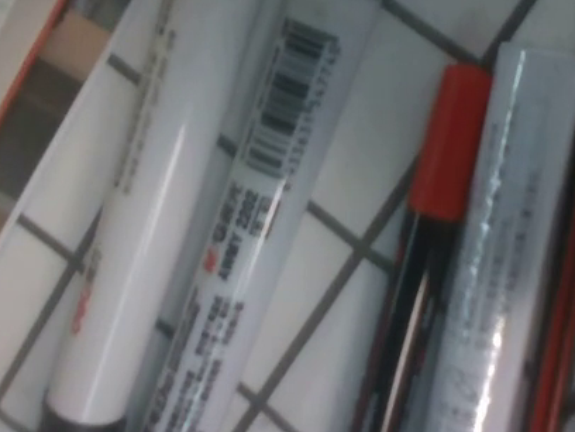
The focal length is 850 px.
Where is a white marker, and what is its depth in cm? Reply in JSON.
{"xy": [326, 27], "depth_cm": 14.5}
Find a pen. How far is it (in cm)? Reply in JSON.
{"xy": [439, 196], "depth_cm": 14.9}
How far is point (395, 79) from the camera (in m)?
0.16
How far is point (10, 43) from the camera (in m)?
0.17
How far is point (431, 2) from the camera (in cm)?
15.3
